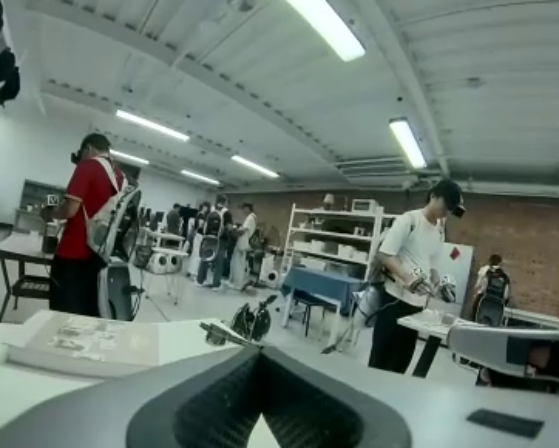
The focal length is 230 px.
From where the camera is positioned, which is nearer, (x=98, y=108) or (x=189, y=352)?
(x=189, y=352)

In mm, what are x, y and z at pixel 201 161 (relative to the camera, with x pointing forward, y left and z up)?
(4993, 1744, 1429)

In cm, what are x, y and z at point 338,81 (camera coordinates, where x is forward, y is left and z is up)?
(236.0, -68.0, 159.0)

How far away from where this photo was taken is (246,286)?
4.53 metres

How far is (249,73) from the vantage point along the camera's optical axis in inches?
96.75

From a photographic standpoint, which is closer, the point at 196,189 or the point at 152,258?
the point at 152,258

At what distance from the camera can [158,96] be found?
3058 millimetres

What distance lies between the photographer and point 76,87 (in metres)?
2.65

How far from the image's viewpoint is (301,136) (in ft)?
12.14

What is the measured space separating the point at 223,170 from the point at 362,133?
3090 millimetres

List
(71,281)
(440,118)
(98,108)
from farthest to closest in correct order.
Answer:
(98,108), (440,118), (71,281)

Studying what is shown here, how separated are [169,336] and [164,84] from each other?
340.3 cm

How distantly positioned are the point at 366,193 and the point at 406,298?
3563 mm

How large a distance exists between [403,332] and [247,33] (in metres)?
2.79

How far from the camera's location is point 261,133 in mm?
3984

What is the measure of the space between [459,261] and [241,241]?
3.56 m

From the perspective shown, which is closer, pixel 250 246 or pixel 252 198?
pixel 250 246

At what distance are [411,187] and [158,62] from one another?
4.22 metres

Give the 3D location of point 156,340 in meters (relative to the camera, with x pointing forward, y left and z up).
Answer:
(0.408, 0.249, -0.241)

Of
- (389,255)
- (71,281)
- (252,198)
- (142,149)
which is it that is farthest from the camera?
(252,198)

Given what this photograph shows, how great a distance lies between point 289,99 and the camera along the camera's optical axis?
290.6 cm

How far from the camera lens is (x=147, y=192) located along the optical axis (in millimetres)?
4486

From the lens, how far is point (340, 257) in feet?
14.10
